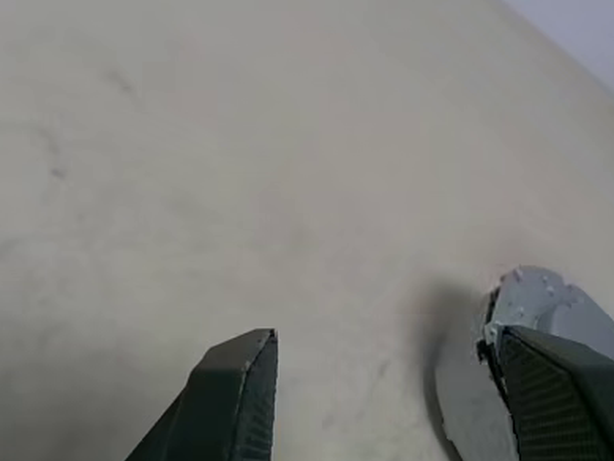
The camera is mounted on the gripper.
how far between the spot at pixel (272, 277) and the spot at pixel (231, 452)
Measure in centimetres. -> They're about 12.1 cm apart.
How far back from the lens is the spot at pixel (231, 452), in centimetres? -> Looks like 6.6 cm.
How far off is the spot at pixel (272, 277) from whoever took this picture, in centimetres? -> 18.7 cm or so.
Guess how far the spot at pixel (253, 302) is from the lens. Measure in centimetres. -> 17.5 cm or so.
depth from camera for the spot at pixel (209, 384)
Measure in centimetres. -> Close to 8.0 cm.
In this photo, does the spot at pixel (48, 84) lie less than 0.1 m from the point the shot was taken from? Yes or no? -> No.
